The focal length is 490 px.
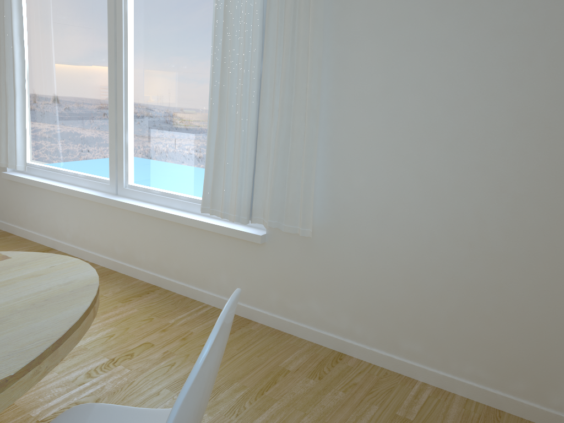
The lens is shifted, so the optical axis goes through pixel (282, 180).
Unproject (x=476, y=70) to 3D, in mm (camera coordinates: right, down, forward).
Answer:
(822, -464, 2058)

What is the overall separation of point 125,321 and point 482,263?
1943 millimetres

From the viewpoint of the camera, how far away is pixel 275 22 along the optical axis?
2489 millimetres

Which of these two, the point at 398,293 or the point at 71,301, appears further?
the point at 398,293

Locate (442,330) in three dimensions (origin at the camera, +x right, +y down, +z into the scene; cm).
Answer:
(75, 70, 228)

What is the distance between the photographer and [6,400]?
1.01 meters

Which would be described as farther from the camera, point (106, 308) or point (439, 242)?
point (106, 308)

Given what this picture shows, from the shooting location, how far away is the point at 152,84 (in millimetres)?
3250

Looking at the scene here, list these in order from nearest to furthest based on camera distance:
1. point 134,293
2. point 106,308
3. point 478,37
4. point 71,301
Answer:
point 71,301 < point 478,37 < point 106,308 < point 134,293

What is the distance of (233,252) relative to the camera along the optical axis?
2919mm

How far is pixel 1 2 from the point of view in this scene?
149 inches

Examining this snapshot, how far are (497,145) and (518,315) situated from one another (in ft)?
2.40

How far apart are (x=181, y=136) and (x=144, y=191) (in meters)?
0.53

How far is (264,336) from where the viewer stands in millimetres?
2712

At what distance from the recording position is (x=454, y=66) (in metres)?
2.10

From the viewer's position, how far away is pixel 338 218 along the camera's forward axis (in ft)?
8.21

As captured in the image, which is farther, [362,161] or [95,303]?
[362,161]

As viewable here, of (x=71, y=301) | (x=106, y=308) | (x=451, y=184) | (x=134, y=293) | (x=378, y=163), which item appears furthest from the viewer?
(x=134, y=293)

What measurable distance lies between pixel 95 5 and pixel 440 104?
2.58 metres

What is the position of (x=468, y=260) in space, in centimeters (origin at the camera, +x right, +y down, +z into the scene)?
(83, 36, 217)

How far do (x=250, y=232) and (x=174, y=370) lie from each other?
32.8 inches

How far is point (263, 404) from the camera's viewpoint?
212 cm

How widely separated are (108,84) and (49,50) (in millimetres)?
795
